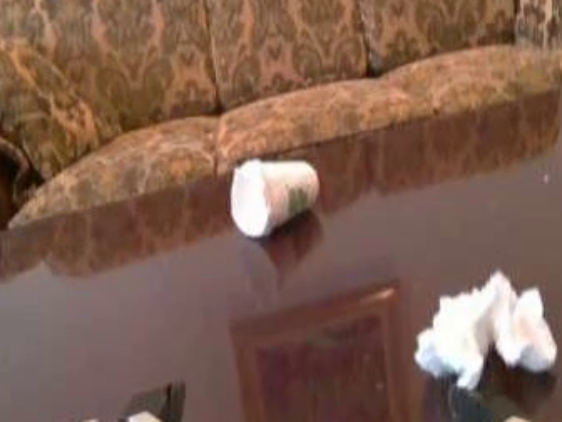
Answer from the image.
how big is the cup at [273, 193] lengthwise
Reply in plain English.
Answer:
10.9 cm, roughly.
